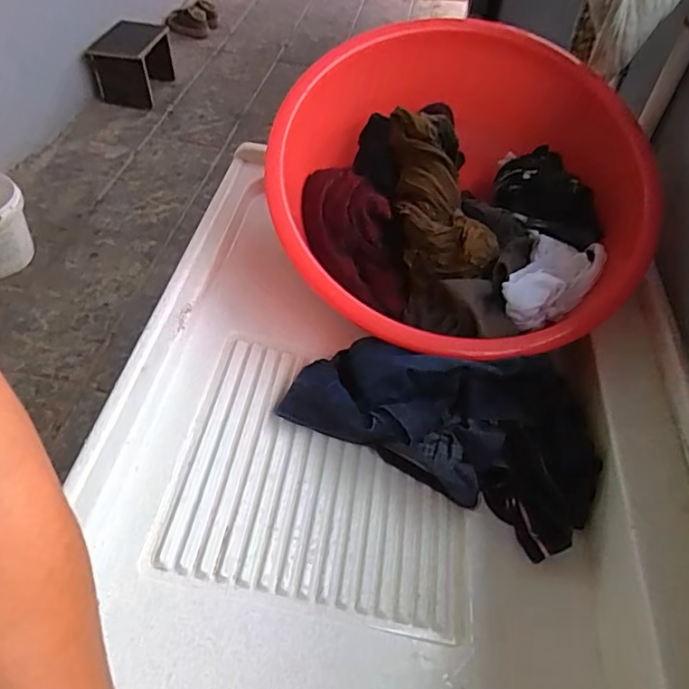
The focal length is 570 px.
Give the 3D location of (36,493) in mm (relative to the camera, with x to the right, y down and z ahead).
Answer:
(-146, 70, 271)

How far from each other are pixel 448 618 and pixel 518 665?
0.221ft

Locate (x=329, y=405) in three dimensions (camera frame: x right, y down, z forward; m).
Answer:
(-0.014, 0.059, 0.549)

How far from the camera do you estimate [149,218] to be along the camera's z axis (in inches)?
76.13

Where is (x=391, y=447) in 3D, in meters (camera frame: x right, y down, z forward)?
(0.048, 0.103, 0.576)

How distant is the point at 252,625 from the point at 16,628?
0.23m

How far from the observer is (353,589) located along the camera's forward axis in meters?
0.50

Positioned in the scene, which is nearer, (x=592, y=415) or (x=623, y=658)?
(x=623, y=658)

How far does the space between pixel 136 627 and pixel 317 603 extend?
0.14 meters

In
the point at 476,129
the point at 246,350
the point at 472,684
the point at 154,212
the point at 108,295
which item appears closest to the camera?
the point at 472,684

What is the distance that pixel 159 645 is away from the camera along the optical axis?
0.44 meters

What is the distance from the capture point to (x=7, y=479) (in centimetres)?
25.9

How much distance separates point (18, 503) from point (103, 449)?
0.25 meters

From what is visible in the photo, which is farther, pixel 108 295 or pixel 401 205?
pixel 108 295

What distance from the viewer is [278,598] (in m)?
0.48

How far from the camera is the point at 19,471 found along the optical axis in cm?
26.4

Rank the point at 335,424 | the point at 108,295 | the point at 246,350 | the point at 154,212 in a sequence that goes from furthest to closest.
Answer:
the point at 154,212 > the point at 108,295 > the point at 246,350 > the point at 335,424

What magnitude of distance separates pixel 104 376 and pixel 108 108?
148.0 cm

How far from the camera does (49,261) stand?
173.1cm

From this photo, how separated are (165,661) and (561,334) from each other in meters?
0.46

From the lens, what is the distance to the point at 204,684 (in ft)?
1.40

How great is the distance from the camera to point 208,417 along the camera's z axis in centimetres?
57.3

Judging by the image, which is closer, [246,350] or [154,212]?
[246,350]
